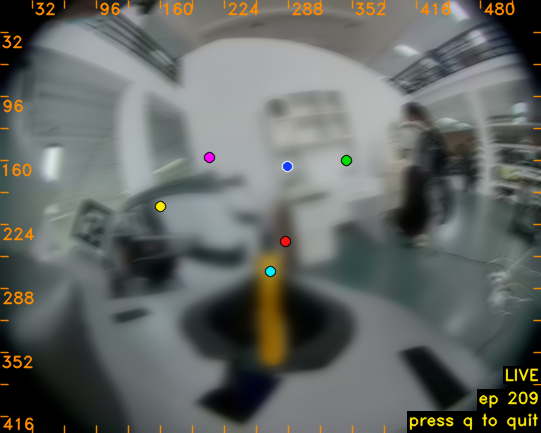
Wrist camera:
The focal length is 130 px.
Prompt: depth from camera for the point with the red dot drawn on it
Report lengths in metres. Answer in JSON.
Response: {"estimate_m": 1.40}

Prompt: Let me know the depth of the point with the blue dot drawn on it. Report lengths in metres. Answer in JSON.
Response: {"estimate_m": 1.60}

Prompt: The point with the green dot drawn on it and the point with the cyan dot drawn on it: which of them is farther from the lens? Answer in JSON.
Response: {"estimate": "point with the green dot drawn on it"}

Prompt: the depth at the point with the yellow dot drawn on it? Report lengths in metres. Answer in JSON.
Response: {"estimate_m": 0.43}

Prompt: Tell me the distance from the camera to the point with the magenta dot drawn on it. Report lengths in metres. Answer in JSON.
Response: {"estimate_m": 1.61}

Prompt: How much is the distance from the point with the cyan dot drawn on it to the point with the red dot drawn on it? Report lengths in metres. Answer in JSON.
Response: {"estimate_m": 1.33}

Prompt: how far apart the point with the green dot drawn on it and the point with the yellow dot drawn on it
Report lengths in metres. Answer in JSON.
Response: {"estimate_m": 1.97}

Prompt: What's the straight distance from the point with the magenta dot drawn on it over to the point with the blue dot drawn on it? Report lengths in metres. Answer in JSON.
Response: {"estimate_m": 1.09}

